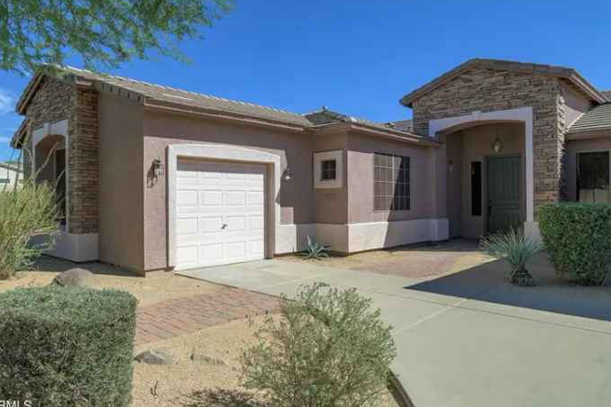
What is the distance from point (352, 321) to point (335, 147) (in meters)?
8.72

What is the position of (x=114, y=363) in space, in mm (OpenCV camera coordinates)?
(-1232, 1033, 2743)

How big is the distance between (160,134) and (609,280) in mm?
8971

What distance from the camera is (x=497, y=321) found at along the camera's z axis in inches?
216

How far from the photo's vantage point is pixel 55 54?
230 inches

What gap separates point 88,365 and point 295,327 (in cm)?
133

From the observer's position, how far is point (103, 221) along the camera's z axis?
9.90m

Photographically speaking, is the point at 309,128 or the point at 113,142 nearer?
the point at 113,142

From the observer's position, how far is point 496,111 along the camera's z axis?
13.1m

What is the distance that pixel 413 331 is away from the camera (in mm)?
5109

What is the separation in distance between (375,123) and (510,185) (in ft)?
16.5

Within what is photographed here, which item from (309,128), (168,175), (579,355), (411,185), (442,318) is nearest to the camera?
(579,355)

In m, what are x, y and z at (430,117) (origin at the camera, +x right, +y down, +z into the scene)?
(4.19, -2.90, 14.53)

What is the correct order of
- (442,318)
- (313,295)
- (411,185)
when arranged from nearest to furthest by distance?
(313,295) < (442,318) < (411,185)

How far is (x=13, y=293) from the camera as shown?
9.54 feet

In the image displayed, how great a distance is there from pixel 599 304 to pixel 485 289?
5.18 feet

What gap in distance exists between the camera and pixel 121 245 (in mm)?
9257

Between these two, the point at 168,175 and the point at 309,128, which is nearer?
the point at 168,175

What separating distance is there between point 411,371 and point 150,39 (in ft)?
17.5

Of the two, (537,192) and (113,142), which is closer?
(113,142)

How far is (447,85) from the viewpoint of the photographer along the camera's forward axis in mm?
14173

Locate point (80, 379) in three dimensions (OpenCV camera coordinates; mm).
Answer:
(-1367, 1070, 2575)

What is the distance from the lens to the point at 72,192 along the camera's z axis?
32.7 feet
